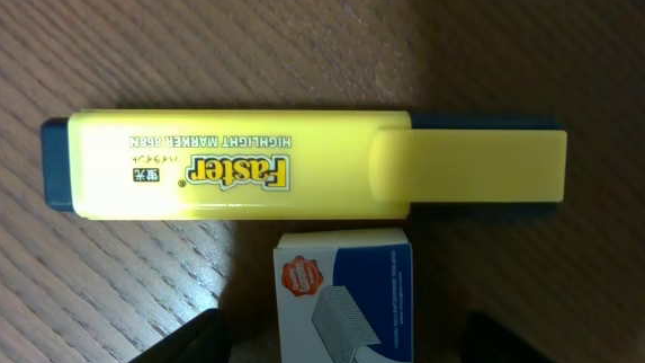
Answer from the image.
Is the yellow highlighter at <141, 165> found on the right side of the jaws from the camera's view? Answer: Nope
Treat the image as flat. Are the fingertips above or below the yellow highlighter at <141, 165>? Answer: Below
